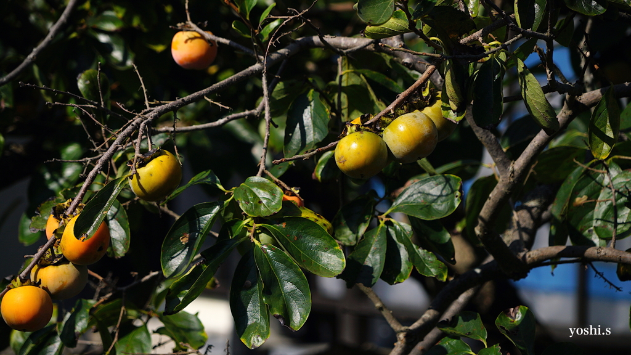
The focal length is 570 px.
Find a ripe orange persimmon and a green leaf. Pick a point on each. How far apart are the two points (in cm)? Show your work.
Ripe orange persimmon: pixel (61, 279), depth ≈ 73.3 cm
Green leaf: pixel (248, 303), depth ≈ 70.1 cm
Offset in the image plane ≈ 24.6 cm
Depth offset = 73.3 − 70.1 = 3.2 cm
Total distance = √(offset in the image plane² + depth offset²) = √(24.6² + 3.2²) = 24.8 cm
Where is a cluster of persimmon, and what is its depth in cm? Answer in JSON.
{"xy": [393, 141], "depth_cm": 65.3}
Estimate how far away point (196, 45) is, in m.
0.975
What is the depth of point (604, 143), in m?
0.714
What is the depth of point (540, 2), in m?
0.653
